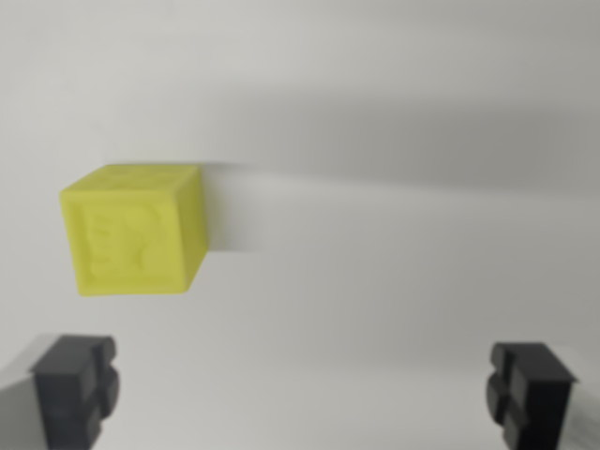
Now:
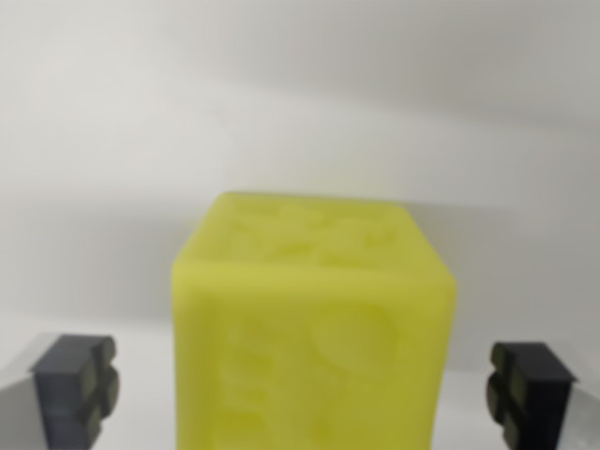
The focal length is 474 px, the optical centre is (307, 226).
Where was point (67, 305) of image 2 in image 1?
[35, 235]
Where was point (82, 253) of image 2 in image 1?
[39, 207]
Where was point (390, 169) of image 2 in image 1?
[187, 152]
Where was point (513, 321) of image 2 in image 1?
[264, 226]
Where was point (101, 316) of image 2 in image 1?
[53, 239]
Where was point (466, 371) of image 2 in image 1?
[246, 255]
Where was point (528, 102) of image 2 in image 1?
[247, 114]
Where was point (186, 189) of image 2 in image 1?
[86, 170]
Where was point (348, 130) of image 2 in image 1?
[162, 134]
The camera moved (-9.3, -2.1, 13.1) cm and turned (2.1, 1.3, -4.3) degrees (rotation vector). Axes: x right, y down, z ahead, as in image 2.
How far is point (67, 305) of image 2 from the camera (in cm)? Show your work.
Match in image 1: (35, 235)
Lens distortion: small
With the camera's turn undone = (35, 235) rotated by (-2.1, -1.3, 4.3) degrees = (20, 231)
Shift in y = 231 - 305 = -74 px
Pixels from centre = 231 - 226 = 5 px
Depth = (focal length * move down - pixels from centre * move ahead) / shift = (474 * (-2.1) - 5 * 13.1) / (-74) = (-995.4 - 65.5) / (-74) = -1060.9 / (-74) = 14.3 cm
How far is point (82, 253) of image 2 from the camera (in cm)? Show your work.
Match in image 1: (39, 207)
Lens distortion: small
With the camera's turn undone = (39, 207) rotated by (-2.1, -1.3, 4.3) degrees = (27, 204)
Shift in x = 27 - 82 = -55 px
Pixels from centre = 27 - 307 = -280 px
Depth = (focal length * move right - pixels from centre * move ahead) / shift = (474 * (-9.3) - (-280) * 13.1) / (-55) = (-4408.2 - (-3668)) / (-55) = -740.2 / (-55) = 13.5 cm
